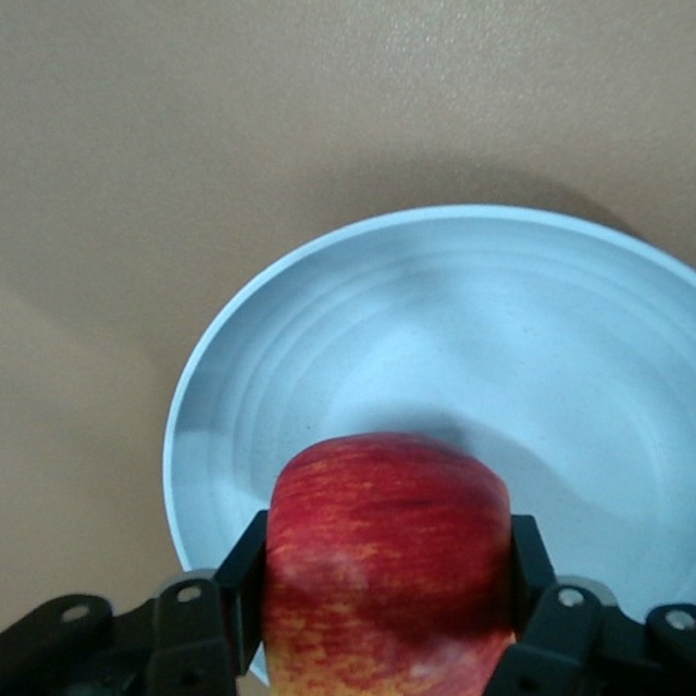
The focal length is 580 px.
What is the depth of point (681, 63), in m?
0.150
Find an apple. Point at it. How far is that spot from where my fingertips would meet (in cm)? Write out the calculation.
Where the fingertips would meet: pixel (395, 562), depth ≈ 16.4 cm
Apple: pixel (389, 542), depth ≈ 12.2 cm
Ahead = object depth - fingertip depth = 12.2 - 16.4 = -4.2 cm
Right of the fingertips ≈ 0.1 cm
Down from the fingertips ≈ -2.0 cm
Total distance = sqrt(ahead^2 + right^2 + down^2) = sqrt((-4.2)^2 + 0.1^2 + (-2.0)^2) = 4.7 cm
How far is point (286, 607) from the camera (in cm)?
12.1
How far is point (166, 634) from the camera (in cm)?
10.2
